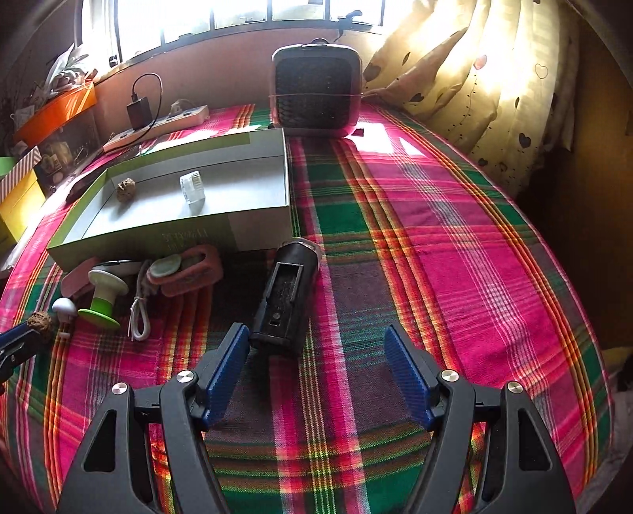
Could you estimate how far the surface at (x=148, y=433) is from the camera (centimetres)? -> Roughly 5.5cm
So how far away from us is the surface at (x=367, y=59) in this picture (centimetres)? -> Roughly 42.9cm
What distance is the surface at (x=199, y=254) from the camera at (centimetres)? -> Roughly 14.0cm
Please determine how far apart the surface at (x=199, y=254) and the surface at (x=295, y=223) are. Use centimetres. -> Roughly 7.7cm
What's the additional depth of the surface at (x=355, y=180) compared with the surface at (x=119, y=318) (centimetres)? -> Roughly 10.1cm
how much behind the surface at (x=500, y=330) is the surface at (x=295, y=223)
Use centimetres. -> Roughly 6.0cm
how far the surface at (x=367, y=59) from the surface at (x=355, y=180)
Use centimetres. -> Roughly 47.3cm
